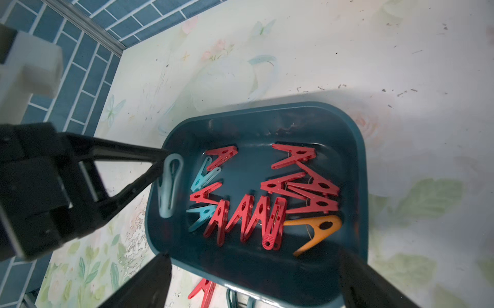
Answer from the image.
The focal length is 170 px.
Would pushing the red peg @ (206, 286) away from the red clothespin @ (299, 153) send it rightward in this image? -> no
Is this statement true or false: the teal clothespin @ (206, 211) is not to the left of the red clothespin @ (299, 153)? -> false
